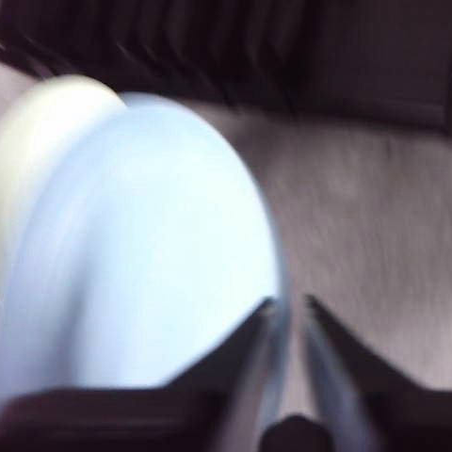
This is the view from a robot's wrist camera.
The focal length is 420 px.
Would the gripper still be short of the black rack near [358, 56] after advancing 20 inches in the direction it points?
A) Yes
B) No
B
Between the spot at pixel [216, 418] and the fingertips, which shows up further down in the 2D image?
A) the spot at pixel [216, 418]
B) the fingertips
A
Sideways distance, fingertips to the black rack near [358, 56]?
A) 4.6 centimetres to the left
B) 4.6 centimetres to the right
B
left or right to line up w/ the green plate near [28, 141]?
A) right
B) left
B
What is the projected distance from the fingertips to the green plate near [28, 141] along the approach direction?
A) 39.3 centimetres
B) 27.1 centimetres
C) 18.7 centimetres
C
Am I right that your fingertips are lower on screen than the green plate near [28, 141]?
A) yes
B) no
A
